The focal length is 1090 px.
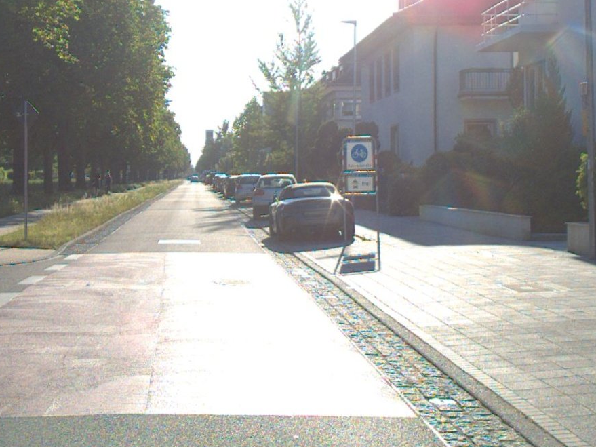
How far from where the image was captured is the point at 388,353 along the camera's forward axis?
9921 millimetres

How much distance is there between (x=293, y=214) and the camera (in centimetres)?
2587

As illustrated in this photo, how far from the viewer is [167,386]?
8016mm

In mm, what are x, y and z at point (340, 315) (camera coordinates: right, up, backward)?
(479, -986, -12508)

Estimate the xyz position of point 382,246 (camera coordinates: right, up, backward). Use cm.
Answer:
(172, -44, -2287)

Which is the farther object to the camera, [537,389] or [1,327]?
[1,327]

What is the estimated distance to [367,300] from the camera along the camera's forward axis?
45.7 ft

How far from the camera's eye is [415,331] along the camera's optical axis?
439 inches

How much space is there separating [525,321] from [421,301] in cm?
206

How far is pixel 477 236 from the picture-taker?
23.8 metres

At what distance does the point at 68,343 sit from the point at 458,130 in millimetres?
39366

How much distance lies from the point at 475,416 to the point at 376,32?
44568 millimetres

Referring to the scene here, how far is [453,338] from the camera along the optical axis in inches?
414

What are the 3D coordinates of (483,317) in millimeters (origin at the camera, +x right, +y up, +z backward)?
(1944, -934, -11776)

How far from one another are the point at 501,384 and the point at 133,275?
30.7 ft

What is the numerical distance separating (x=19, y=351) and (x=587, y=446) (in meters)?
5.24

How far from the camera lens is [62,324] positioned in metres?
11.4

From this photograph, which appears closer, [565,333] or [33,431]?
[33,431]

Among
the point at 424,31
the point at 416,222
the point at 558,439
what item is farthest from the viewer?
the point at 424,31

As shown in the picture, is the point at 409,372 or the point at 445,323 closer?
the point at 409,372

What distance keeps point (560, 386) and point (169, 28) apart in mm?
69952

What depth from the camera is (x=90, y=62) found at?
52308 mm

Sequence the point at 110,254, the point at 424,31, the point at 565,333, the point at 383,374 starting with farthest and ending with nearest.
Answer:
the point at 424,31 → the point at 110,254 → the point at 565,333 → the point at 383,374
